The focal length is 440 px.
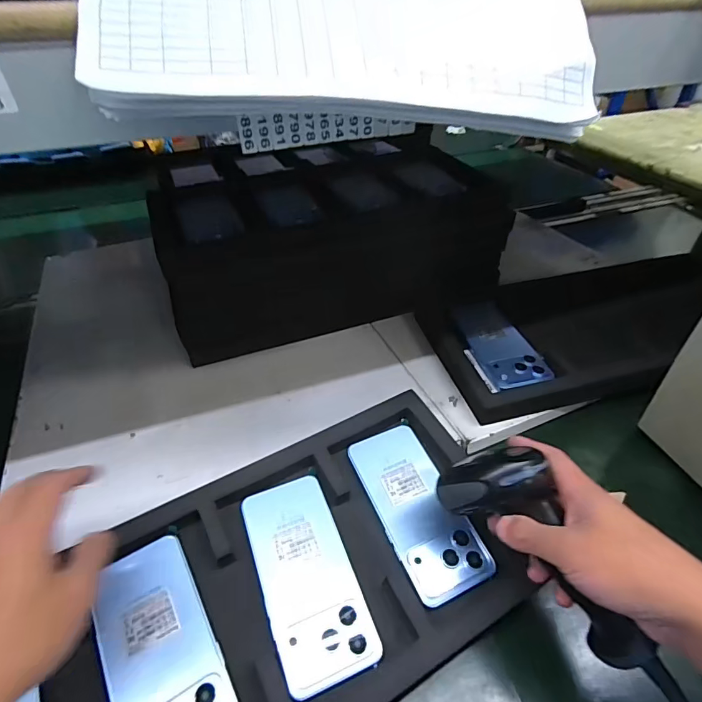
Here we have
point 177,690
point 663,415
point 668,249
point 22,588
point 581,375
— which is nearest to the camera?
point 22,588

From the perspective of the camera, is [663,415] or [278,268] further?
[278,268]

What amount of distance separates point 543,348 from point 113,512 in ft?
1.75

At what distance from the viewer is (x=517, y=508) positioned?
33.9cm

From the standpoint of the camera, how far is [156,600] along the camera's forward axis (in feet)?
1.14

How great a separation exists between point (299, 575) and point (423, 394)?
258mm

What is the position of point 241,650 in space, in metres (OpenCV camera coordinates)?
(-0.083, 0.226, 0.331)

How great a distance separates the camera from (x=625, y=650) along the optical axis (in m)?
0.29

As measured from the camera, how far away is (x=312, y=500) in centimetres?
40.9

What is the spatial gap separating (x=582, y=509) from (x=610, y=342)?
13.79 inches

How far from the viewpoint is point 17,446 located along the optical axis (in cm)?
48.9

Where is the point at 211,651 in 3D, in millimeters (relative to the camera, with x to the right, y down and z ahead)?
(-105, 225, 328)

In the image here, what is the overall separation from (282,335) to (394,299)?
17.2cm

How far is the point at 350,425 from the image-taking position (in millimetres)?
452

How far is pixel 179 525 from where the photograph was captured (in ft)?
1.25

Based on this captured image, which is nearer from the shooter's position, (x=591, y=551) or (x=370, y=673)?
(x=591, y=551)

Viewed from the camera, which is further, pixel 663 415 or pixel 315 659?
pixel 663 415

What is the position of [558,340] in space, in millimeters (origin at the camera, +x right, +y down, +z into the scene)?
(288, -14, 608)

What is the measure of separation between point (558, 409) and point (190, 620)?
1.424 feet

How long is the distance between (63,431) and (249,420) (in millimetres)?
216

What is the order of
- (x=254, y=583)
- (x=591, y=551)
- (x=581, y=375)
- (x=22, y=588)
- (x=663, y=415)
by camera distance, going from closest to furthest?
(x=22, y=588), (x=591, y=551), (x=254, y=583), (x=663, y=415), (x=581, y=375)

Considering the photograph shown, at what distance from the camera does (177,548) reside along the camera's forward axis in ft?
1.22

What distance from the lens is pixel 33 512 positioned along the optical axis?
0.28m
